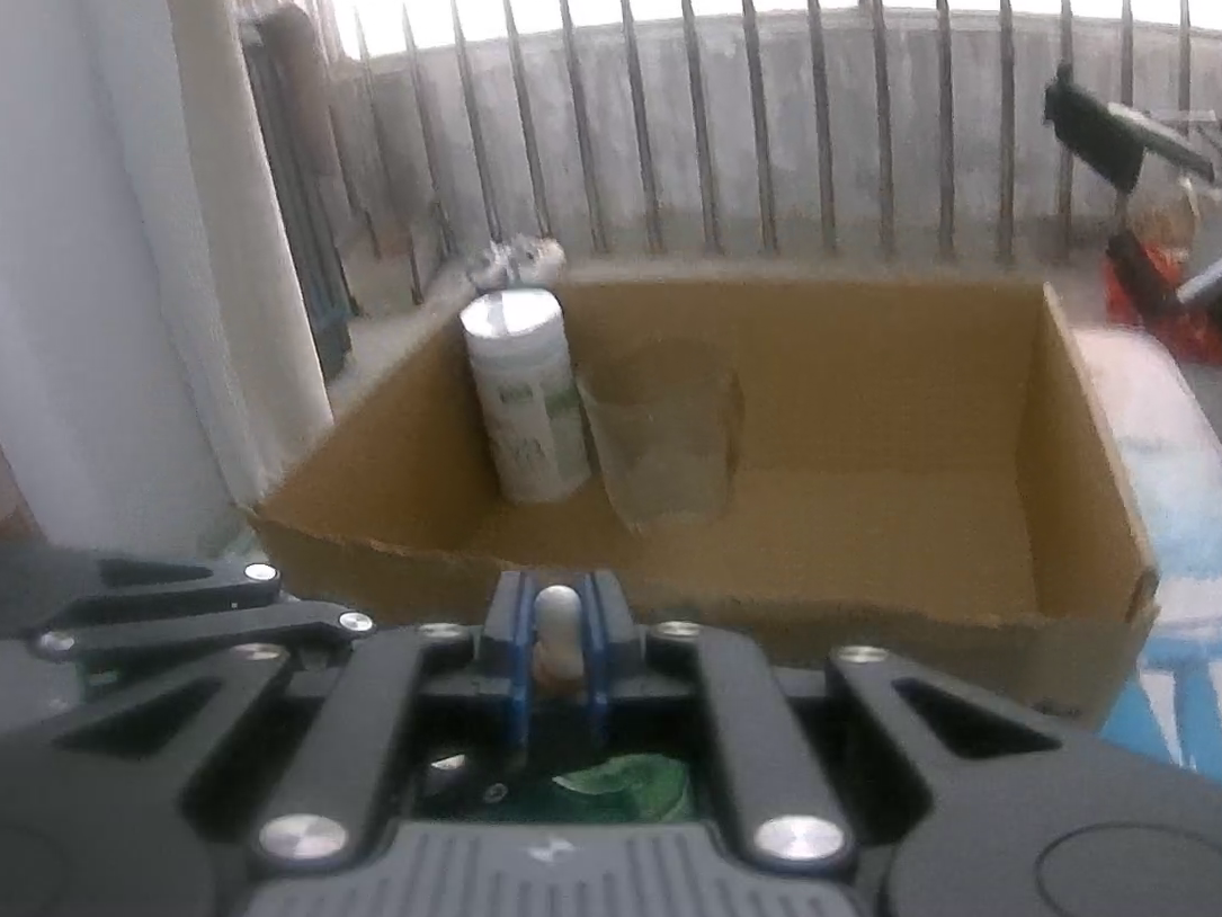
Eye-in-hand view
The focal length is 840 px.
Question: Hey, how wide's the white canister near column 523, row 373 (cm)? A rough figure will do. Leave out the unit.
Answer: 5

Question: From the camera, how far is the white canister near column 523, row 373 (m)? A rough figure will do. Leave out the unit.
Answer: 0.43

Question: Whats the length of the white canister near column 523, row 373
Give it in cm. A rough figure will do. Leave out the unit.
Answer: 12

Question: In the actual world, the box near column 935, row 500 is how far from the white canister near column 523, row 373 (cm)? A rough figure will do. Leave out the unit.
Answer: 23

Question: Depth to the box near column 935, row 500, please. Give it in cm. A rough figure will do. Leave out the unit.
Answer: 42

